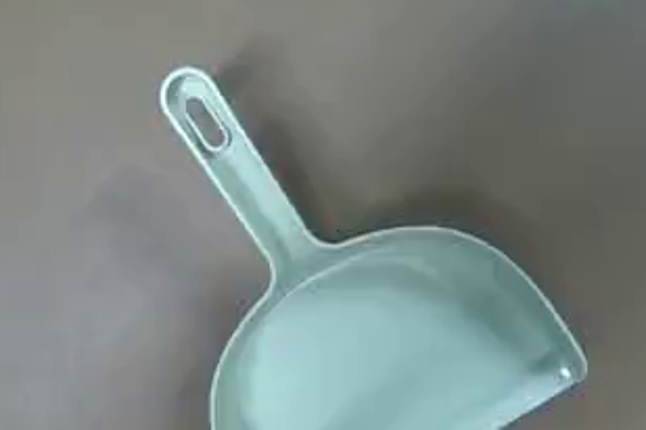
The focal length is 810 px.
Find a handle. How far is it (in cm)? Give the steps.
Location: (201, 115)
Edges: (214, 182), (258, 154)
Size in the image = √((258 - 214)² + (182 - 154)²) = 52 px
Physical size ≈ 3.0 cm
Depth = focal length · physical size / size in the image = 810 · 3.0 / 52 = 46.7 cm
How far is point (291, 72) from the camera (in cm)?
50.7
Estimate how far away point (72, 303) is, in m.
0.529
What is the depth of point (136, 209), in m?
0.520
